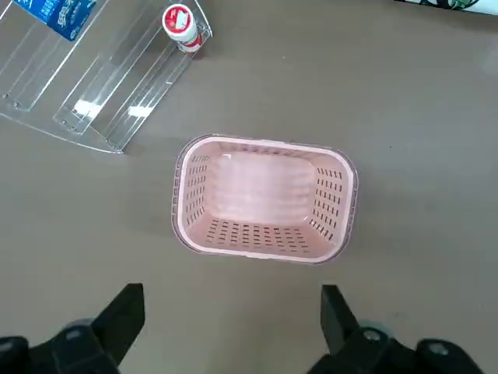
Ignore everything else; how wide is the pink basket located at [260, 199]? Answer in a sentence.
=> The real-world width of the pink basket located at [260, 199] is close to 7.8 in.
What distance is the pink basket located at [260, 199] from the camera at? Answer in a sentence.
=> From the viewpoint of this photo, the pink basket located at [260, 199] is 26.2 in away.
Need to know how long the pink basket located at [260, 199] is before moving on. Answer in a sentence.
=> Along its longest axis, the pink basket located at [260, 199] measures 11.7 in.
